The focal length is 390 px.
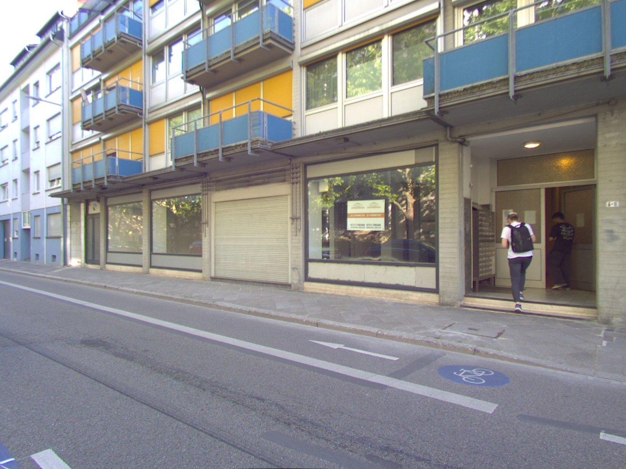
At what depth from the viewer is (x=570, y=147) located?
29.6 feet

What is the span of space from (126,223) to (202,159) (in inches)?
391

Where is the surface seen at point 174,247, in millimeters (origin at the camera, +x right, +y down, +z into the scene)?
(-7526, 698, 20636)

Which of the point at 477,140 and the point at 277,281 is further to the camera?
the point at 277,281

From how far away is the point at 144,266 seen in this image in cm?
1529

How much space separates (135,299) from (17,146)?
2395 centimetres

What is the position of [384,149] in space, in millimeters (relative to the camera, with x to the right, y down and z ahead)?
(1616, -1889, 8998)

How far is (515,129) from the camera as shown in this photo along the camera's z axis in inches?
300

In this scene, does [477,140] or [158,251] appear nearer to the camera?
[477,140]

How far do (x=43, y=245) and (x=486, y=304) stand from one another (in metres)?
24.7

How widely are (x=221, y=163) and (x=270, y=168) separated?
142 cm

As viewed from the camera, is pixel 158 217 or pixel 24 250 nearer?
pixel 158 217

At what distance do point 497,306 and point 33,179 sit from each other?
27.4 meters

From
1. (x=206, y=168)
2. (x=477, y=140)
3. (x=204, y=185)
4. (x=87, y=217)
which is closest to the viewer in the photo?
(x=477, y=140)

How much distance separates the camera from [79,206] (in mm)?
20457

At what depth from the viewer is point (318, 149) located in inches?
385

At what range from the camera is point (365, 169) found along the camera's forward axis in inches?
369

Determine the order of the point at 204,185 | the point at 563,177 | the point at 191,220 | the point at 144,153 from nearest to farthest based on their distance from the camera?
the point at 563,177, the point at 204,185, the point at 144,153, the point at 191,220

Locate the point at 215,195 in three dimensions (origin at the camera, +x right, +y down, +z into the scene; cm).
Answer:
(-324, -126, 1275)

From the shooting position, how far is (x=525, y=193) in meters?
9.55

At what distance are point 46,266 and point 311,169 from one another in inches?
793

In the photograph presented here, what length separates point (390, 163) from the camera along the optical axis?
8989 millimetres

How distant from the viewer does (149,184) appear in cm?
1511
